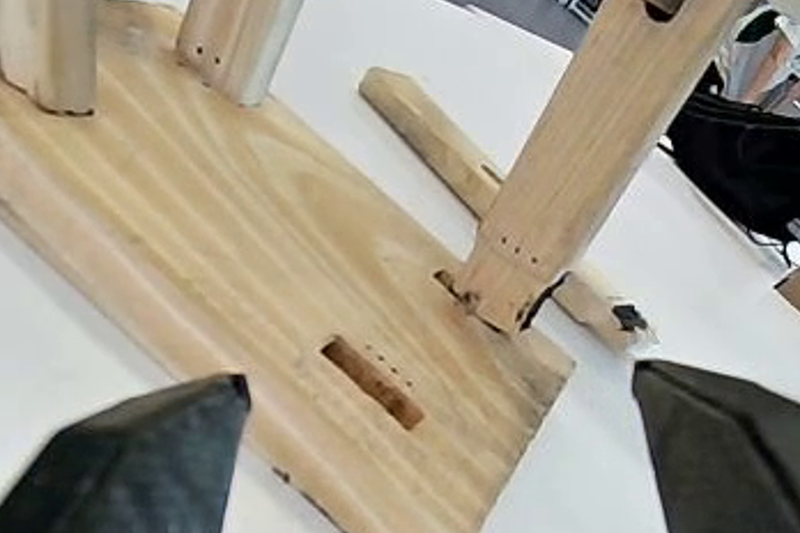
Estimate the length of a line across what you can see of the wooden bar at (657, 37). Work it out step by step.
Real size ≈ 3.8 cm
Opposite edges: (603, 7), (706, 64)
Size in pixels = √((706 - 603)² + (64 - 7)²) = 118 px
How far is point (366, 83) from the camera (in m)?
0.420
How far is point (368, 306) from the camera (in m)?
0.238
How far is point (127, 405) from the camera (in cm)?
8.2
